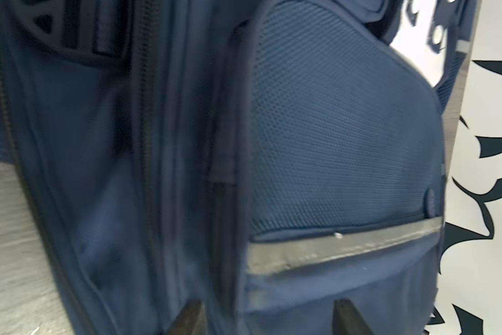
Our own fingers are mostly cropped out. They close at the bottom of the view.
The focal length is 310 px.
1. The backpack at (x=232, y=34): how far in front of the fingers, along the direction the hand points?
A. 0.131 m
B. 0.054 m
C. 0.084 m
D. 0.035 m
B
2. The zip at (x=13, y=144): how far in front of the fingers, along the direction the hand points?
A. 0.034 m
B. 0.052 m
A
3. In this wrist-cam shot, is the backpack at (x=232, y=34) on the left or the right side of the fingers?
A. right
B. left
B
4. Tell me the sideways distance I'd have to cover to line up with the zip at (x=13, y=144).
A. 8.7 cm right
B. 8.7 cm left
B
